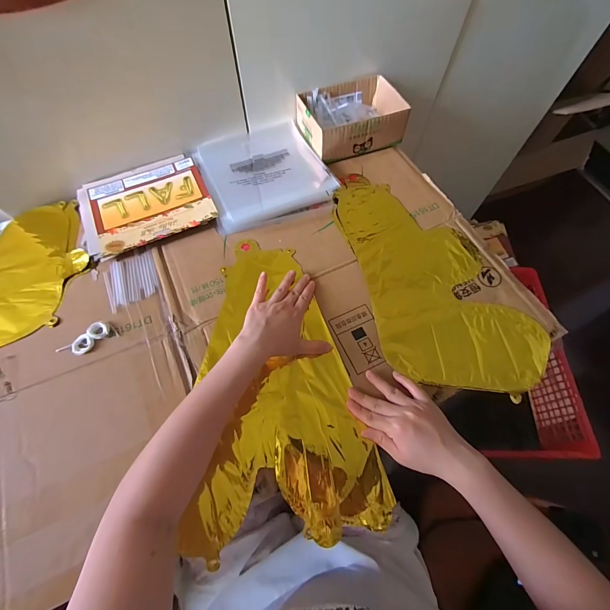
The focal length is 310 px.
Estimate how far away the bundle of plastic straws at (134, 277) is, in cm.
48.9
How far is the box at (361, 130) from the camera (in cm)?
60.0
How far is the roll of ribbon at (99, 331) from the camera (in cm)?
44.6
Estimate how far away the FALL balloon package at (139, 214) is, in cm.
53.7
